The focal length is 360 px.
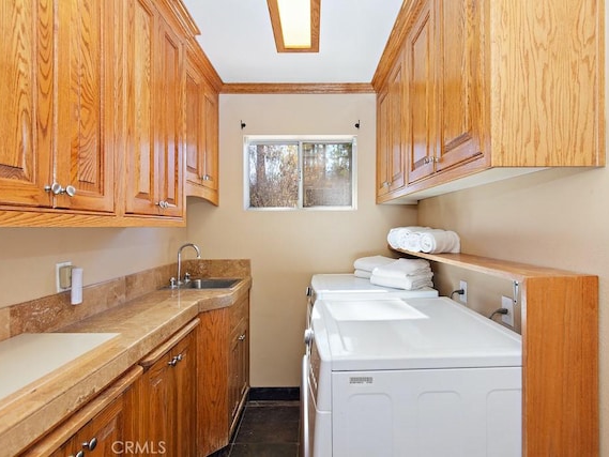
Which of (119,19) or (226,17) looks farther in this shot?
(226,17)

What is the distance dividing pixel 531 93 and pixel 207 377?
6.86 feet

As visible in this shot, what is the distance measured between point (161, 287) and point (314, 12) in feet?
6.48

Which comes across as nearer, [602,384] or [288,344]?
[602,384]

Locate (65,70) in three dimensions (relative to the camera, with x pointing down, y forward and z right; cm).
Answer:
(-48, 112, -73)

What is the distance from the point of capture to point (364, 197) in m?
2.96

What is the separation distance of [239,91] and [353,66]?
956 millimetres

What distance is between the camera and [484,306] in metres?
1.78

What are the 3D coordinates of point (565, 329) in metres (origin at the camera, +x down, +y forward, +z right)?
(0.31, 1.08, 0.80)

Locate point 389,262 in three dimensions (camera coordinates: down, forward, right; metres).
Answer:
(0.25, 2.63, 0.62)

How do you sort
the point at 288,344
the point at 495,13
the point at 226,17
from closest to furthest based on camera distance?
the point at 495,13 < the point at 226,17 < the point at 288,344

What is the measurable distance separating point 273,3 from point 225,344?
6.21 ft

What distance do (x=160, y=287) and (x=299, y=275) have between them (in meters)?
1.06

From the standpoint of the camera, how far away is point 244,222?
9.78 feet

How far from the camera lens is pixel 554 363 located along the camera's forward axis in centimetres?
109

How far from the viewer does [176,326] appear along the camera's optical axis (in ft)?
5.68

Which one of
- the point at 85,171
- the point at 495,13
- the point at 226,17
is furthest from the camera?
the point at 226,17

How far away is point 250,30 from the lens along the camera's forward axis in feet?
6.95

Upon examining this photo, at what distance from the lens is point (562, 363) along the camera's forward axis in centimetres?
108

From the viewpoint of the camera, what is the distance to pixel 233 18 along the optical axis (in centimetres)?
200

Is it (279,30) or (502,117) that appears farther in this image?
(279,30)

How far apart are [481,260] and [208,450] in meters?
1.87

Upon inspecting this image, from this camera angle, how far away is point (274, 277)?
2.98 m
